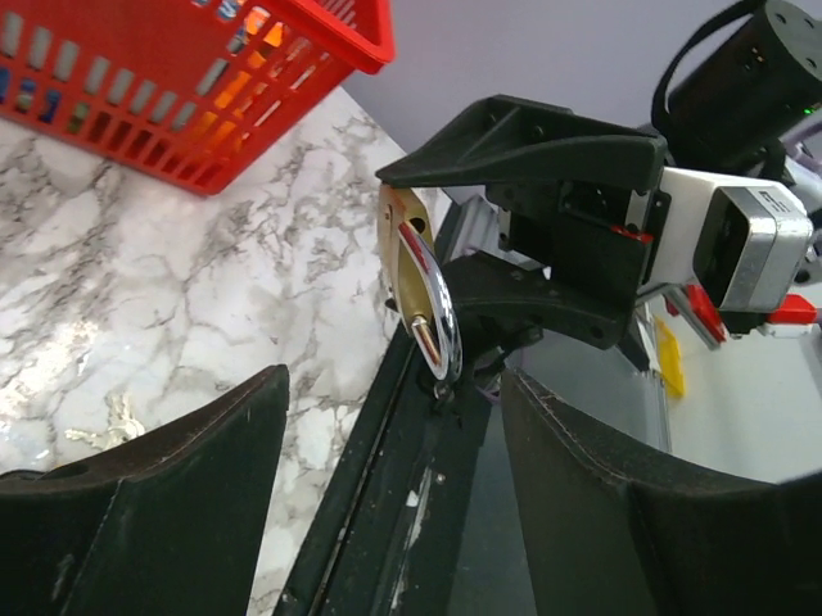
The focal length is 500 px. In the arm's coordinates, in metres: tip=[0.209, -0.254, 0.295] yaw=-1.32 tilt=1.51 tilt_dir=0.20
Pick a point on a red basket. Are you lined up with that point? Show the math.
Red basket: pixel (175, 89)
Going straight down, the gripper lands at: (124, 534)
Error right in the picture ≈ -0.083 m, after correcting for the viewing angle (in raw pixels, the point is right of the landing spot)
Error up in the picture ≈ 0.266 m
Picture right, in the arm's axes = (cos(yaw), sin(yaw)) = (cos(-1.32), sin(-1.32)) = (0.248, -0.969)
Picture up, in the arm's axes = (-sin(yaw), cos(yaw)) = (0.969, 0.248)
Move = error right · picture right + error up · picture up = -0.083 · (0.248, -0.969) + 0.266 · (0.969, 0.248) = (0.237, 0.146) m
Goal = tip + move = (0.209, -0.254) + (0.237, 0.146) = (0.446, -0.108) m
Length of the move = √(0.237² + 0.146²) = 0.278 m
Lined up (within 0.02 m)? 0.278 ≥ 0.02, so no
